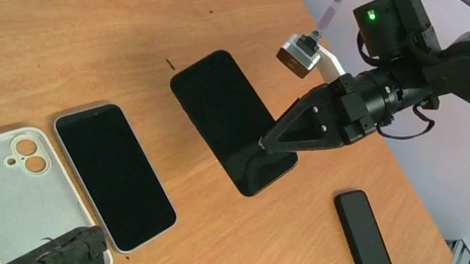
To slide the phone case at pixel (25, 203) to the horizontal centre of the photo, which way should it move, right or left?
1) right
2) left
1
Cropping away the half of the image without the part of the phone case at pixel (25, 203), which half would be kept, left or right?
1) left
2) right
1
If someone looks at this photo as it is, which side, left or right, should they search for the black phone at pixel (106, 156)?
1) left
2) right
1
